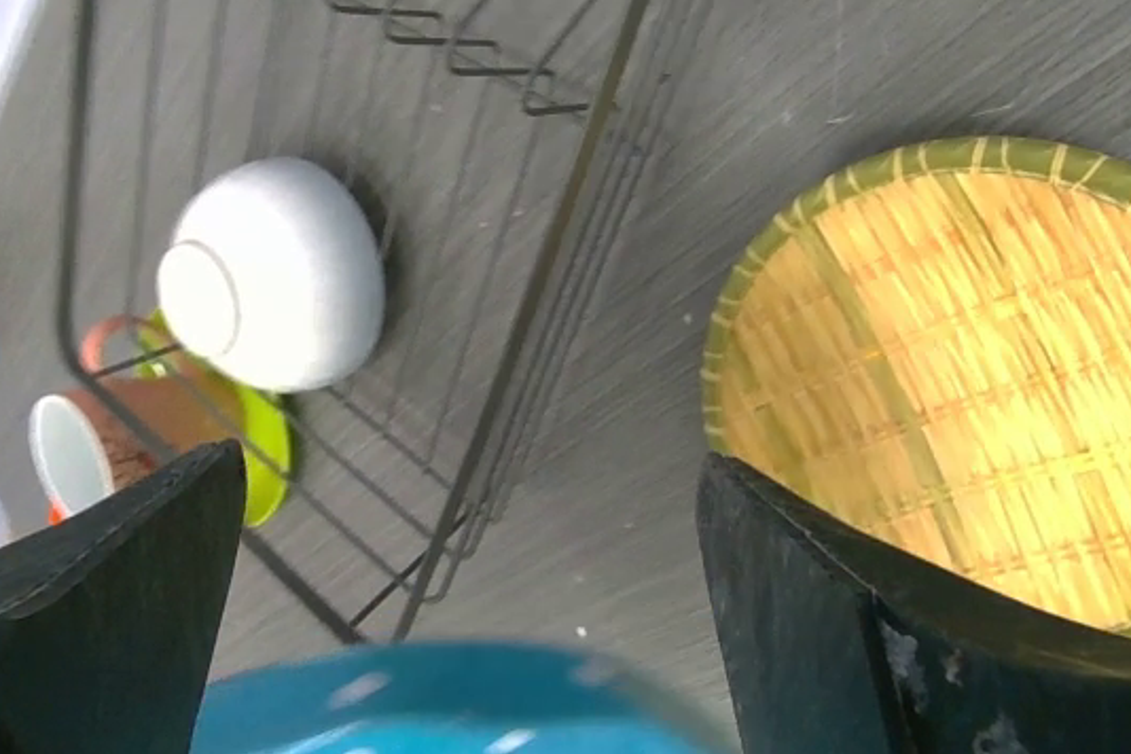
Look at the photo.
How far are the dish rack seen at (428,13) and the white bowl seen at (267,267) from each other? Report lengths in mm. About 135 millimetres.
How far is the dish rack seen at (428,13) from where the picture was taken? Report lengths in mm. About 409 millimetres.
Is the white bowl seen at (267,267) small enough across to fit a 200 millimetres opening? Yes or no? Yes.
